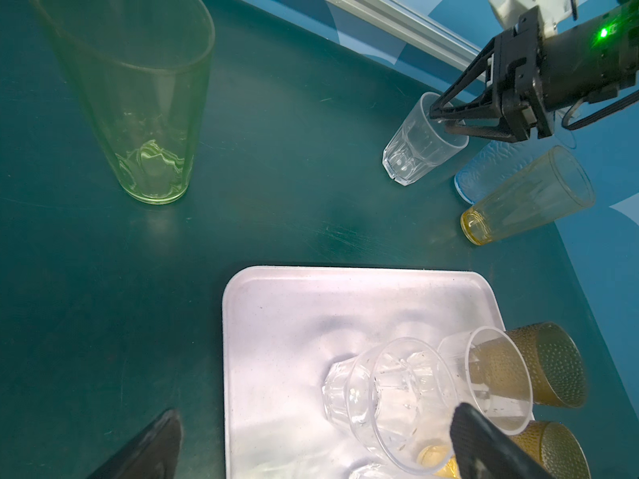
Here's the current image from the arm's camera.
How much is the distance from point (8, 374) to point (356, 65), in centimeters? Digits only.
53.8

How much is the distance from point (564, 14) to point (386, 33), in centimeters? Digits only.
26.5

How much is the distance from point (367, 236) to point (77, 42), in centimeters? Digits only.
28.6

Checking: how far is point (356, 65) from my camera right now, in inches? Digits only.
18.6

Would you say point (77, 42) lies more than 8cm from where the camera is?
yes

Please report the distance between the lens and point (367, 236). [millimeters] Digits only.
341

